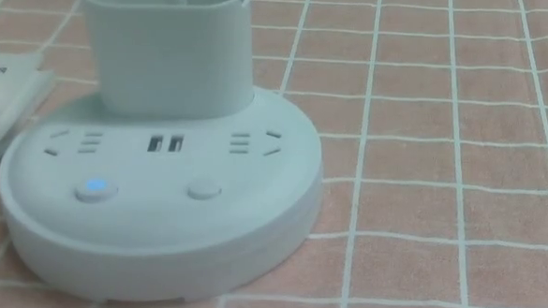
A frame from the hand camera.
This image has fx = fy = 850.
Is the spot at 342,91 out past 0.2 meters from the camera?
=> Yes.
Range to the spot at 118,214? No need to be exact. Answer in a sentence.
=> The depth is 0.34 meters.
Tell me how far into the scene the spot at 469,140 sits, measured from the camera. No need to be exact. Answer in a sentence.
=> It's roughly 0.43 meters from the lens.
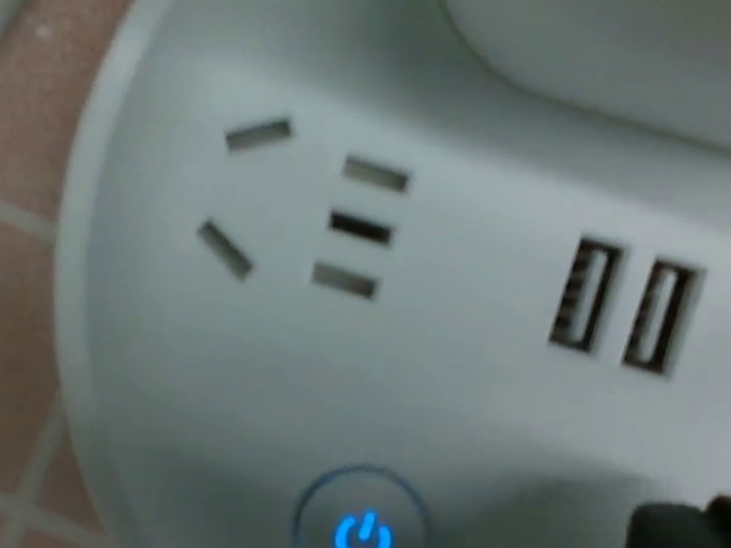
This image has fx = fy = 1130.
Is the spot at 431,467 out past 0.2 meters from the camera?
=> No.
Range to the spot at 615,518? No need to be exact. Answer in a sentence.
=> The depth is 0.13 meters.
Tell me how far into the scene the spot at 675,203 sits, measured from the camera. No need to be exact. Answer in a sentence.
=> It's roughly 0.13 meters from the lens.
